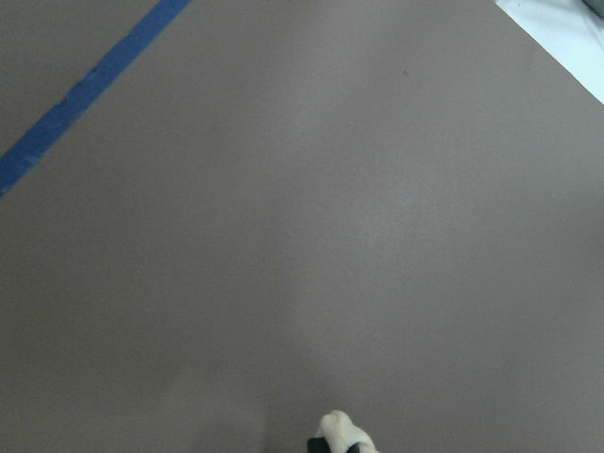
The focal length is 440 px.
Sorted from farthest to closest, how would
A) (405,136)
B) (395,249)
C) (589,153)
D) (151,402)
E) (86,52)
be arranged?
(589,153)
(405,136)
(395,249)
(86,52)
(151,402)

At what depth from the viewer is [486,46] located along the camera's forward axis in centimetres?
30.8

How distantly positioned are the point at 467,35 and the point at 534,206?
0.13 metres

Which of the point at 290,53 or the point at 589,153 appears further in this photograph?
the point at 589,153

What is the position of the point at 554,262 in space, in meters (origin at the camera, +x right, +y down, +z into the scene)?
(0.162, 0.022, 0.281)

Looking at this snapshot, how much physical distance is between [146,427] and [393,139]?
0.19 metres

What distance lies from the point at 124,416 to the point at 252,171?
0.12 m

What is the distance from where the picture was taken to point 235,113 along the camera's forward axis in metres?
0.21

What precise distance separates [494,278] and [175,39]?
21.5cm

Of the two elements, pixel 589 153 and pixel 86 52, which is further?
pixel 589 153

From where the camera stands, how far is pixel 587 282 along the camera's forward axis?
11.41 inches

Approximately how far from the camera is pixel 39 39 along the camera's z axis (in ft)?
0.60

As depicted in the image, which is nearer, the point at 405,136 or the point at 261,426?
the point at 261,426

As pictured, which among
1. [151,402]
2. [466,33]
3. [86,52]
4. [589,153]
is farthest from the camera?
[589,153]

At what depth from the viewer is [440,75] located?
0.28 m

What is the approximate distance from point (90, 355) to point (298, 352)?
0.09 meters

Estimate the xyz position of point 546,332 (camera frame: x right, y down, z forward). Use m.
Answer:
(0.147, 0.062, 0.263)

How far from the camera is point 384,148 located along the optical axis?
9.72 inches

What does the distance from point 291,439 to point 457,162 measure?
18.2 centimetres

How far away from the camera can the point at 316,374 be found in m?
0.20

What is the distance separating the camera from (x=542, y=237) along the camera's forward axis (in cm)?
28.2

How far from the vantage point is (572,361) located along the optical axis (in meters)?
0.27

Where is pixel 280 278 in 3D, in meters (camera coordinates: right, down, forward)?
(-0.010, 0.023, 0.202)
